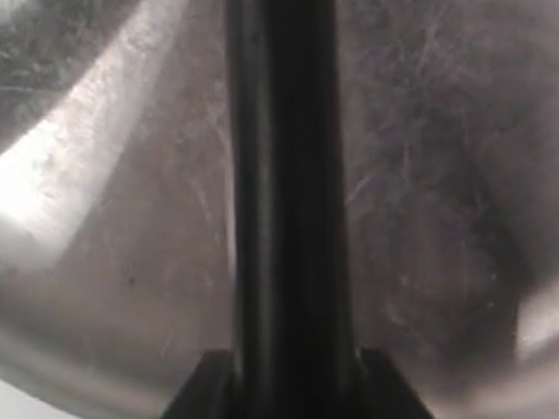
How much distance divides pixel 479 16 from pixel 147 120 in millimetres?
69

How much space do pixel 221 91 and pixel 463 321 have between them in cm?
6.8

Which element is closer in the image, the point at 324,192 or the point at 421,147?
the point at 324,192

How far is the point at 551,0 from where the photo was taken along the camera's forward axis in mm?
148

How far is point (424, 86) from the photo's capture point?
6.11 inches

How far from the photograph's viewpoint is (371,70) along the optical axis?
0.157 m

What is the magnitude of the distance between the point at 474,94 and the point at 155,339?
0.279ft

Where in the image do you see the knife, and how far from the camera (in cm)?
[282, 134], 10.2 cm

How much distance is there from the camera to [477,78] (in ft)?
0.502

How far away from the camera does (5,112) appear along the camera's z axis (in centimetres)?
17.4

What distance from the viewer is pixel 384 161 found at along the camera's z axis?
0.523 feet

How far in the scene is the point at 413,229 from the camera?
0.161 metres

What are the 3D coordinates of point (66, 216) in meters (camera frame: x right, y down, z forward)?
(-0.047, 0.002, 0.175)

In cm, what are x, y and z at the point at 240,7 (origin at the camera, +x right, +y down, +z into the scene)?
(-0.5, -2.6, 10.5)

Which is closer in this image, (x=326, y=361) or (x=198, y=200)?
(x=326, y=361)

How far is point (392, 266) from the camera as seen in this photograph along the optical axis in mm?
163
